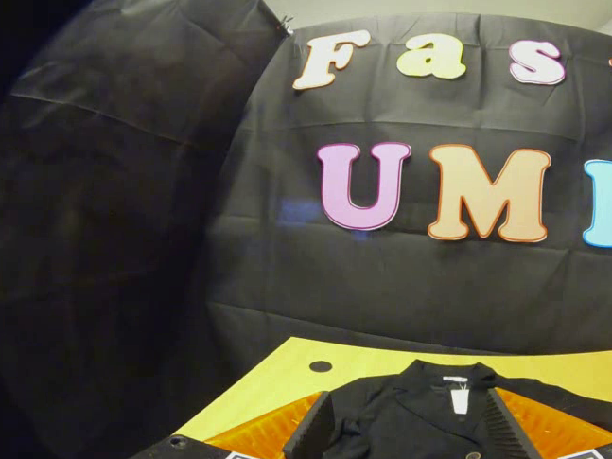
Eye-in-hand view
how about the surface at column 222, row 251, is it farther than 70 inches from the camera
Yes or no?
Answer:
No
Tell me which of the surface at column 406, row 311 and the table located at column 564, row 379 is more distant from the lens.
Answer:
The surface at column 406, row 311
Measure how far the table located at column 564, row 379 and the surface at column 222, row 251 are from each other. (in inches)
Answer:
44.1 inches
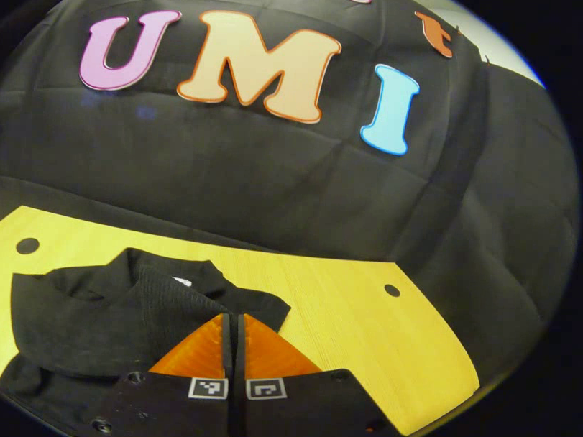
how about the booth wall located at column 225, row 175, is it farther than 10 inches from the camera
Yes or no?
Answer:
Yes
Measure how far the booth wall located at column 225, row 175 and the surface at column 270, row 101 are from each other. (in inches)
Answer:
9.1 inches
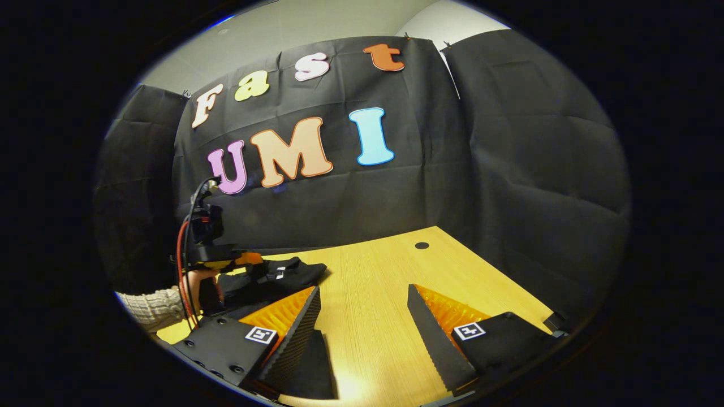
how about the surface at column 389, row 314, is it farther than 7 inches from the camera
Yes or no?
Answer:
Yes
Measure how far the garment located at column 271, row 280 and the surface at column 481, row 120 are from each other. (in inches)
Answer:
46.5 inches
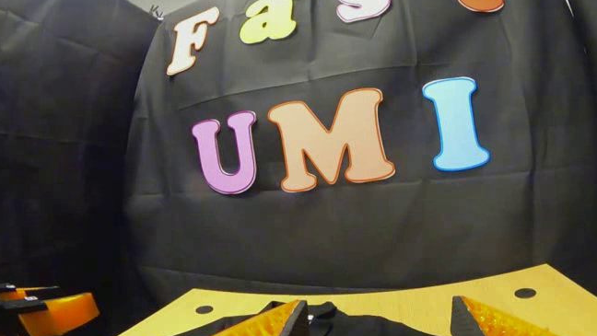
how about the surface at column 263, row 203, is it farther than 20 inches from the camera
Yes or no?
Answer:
Yes
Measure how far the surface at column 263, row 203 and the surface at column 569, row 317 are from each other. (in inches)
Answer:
36.5 inches
